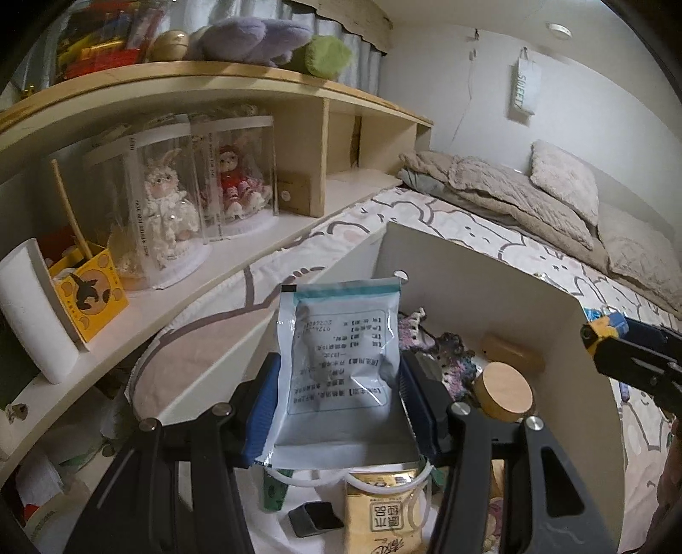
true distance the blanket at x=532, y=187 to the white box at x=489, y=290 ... 89.5 centimetres
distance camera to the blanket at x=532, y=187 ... 77.6 centimetres
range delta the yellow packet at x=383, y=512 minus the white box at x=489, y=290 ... -14.0 centimetres
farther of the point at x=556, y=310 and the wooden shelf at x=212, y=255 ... The wooden shelf at x=212, y=255
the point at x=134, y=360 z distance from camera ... 24.7 centimetres
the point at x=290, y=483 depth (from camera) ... 13.7 centimetres
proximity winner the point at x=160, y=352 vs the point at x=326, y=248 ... The point at x=160, y=352
